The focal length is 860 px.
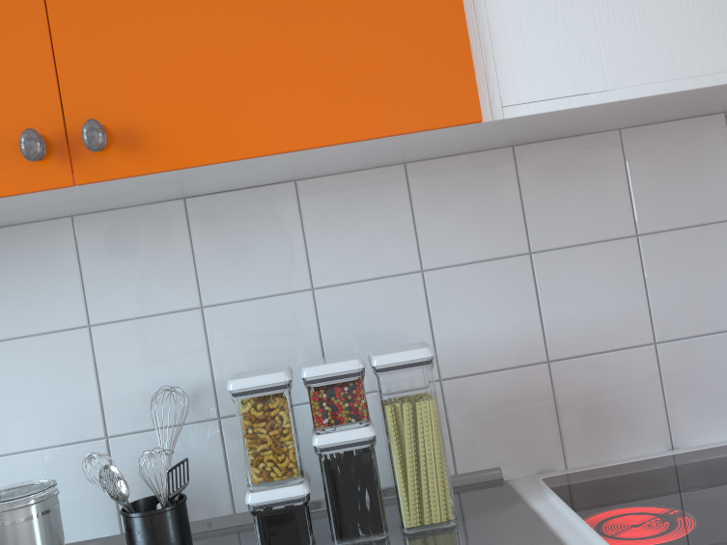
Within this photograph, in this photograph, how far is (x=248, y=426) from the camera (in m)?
1.22

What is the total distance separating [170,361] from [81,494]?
26 centimetres

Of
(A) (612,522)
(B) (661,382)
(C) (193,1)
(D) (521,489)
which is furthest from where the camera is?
(B) (661,382)

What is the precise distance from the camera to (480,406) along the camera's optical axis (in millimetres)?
1450

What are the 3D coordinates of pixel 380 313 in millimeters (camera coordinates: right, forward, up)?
(29, 1439, -70)

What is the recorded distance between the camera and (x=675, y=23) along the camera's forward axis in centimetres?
111

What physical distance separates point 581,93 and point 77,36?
642 millimetres

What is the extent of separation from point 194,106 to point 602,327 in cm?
80

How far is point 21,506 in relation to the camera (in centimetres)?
120

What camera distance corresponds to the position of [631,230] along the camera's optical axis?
1.46 meters

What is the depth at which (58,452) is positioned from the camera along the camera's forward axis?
1408mm

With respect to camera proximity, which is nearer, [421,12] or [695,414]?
[421,12]

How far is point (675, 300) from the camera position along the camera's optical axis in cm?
147

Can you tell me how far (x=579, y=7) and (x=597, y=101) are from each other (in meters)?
0.12

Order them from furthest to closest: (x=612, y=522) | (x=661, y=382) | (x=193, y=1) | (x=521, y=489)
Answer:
(x=661, y=382)
(x=521, y=489)
(x=612, y=522)
(x=193, y=1)

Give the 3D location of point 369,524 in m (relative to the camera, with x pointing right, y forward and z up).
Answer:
(0.01, 1.23, -0.36)

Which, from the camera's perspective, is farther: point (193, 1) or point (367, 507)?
point (367, 507)

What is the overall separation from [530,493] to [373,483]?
0.28 meters

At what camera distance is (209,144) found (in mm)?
1063

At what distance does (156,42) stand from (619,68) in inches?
23.3

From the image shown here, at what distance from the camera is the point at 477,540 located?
3.83 feet

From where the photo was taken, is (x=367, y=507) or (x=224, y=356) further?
(x=224, y=356)

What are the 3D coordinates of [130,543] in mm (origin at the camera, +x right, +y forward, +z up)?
(-331, 1222, -385)
